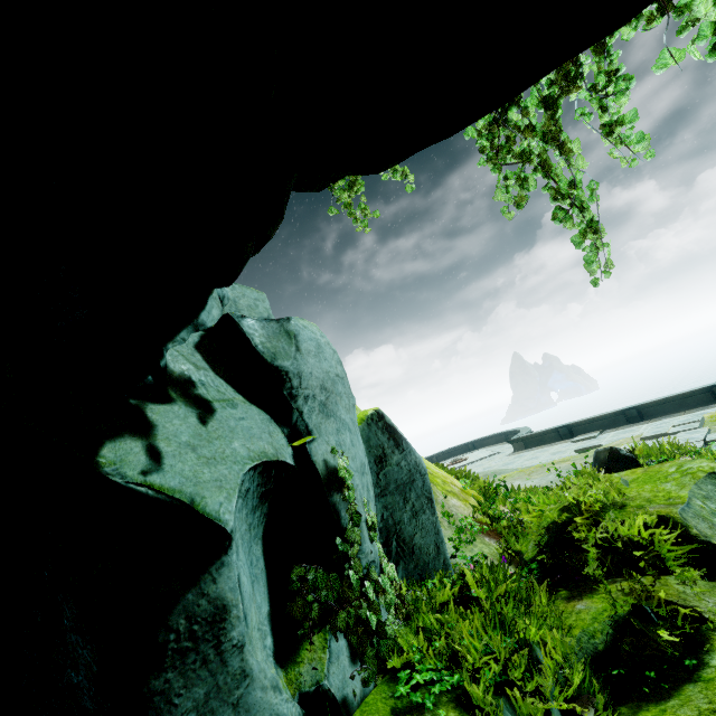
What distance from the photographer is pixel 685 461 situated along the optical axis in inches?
215

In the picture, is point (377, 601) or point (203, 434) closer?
point (203, 434)

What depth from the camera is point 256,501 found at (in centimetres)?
360

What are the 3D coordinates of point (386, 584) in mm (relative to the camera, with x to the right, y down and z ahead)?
(327, 2593, 4098)

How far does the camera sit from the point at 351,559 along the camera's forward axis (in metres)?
3.87

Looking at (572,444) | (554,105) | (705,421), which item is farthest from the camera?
(572,444)

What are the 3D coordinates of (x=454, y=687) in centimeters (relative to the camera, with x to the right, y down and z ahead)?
(84, 285, 310)

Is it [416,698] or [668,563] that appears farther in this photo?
[668,563]

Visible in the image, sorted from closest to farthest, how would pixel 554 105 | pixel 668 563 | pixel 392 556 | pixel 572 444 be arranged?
1. pixel 668 563
2. pixel 554 105
3. pixel 392 556
4. pixel 572 444

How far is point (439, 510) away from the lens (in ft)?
23.4

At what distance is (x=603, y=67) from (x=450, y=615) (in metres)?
6.43

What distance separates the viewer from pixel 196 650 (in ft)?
8.45

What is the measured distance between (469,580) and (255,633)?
2.58 meters

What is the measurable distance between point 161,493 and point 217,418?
1087 millimetres

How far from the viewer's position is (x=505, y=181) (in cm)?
478

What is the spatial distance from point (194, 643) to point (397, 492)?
3.42m

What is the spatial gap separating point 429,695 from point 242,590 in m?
1.87

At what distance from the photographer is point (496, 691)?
3.06 metres

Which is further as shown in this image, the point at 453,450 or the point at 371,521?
the point at 453,450

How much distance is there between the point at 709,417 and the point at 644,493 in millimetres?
11001

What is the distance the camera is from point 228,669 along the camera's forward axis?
2664 millimetres

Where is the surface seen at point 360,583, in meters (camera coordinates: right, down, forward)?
(0.03, 2.41, 3.82)

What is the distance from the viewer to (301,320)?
217 inches
